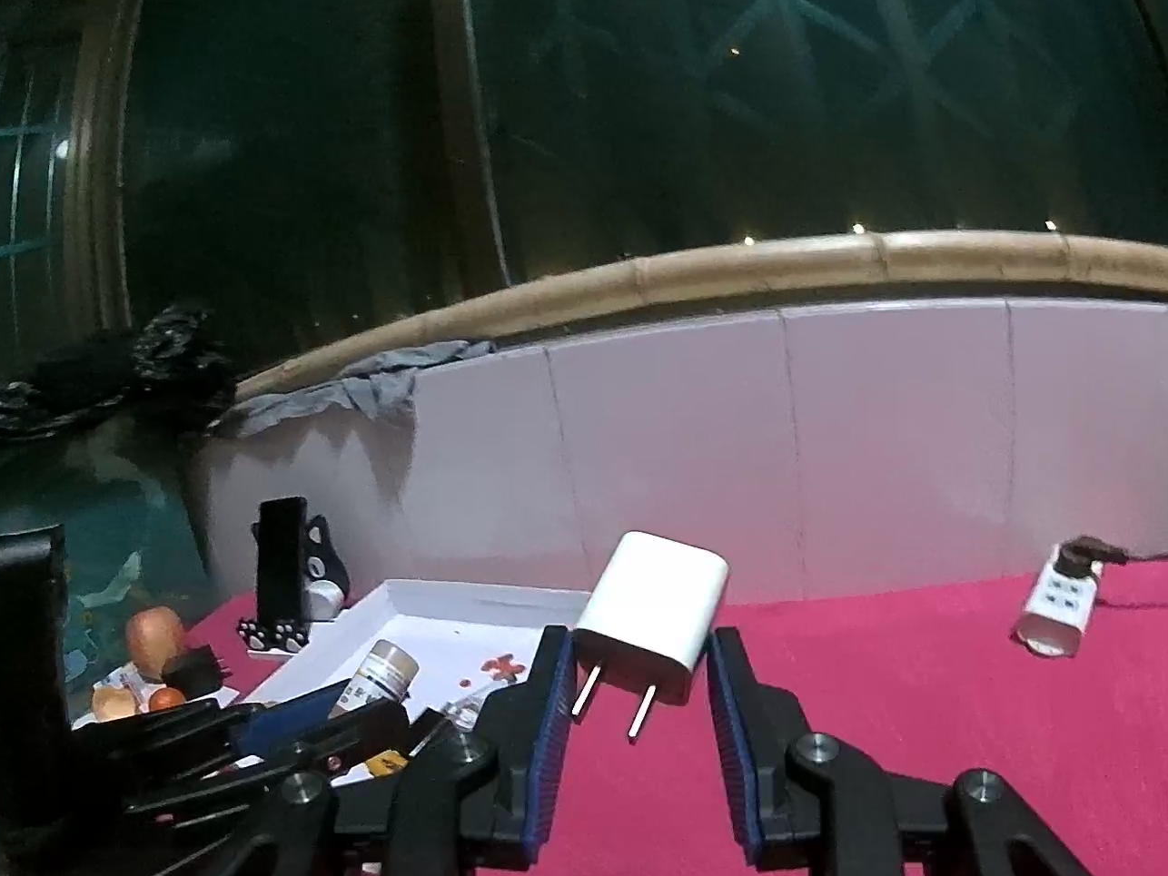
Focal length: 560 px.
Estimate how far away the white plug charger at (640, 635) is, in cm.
12.1
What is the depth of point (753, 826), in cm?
6.9
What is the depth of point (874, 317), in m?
0.397
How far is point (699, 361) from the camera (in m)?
0.438
